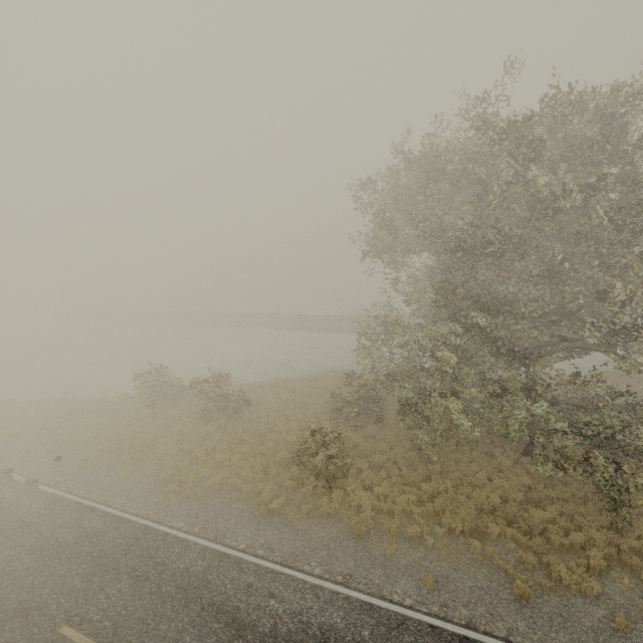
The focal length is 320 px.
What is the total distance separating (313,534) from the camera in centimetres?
1210

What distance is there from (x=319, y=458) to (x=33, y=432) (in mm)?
19100

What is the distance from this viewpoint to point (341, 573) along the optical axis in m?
10.6

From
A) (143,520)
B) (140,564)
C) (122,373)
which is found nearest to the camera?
(140,564)

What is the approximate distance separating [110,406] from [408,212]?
23616mm

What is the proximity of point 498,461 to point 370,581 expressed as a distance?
8506 millimetres

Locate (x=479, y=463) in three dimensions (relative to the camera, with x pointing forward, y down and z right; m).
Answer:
(15.00, 6.63, 7.38)

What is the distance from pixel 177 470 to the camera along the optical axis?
1612cm

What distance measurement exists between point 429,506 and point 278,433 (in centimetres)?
917

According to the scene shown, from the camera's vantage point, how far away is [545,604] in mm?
9398

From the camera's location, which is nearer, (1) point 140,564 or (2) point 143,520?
(1) point 140,564

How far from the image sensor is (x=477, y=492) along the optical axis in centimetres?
1338

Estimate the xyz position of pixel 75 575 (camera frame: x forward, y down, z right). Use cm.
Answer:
(1089, 859, -832)

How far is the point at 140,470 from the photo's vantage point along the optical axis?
642 inches

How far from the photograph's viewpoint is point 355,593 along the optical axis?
9.88 m

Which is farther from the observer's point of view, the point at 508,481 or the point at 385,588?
the point at 508,481

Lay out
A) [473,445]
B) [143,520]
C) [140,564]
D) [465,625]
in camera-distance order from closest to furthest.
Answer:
[465,625] → [140,564] → [143,520] → [473,445]

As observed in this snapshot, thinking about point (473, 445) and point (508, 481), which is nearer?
point (508, 481)

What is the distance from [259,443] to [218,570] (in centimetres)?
717
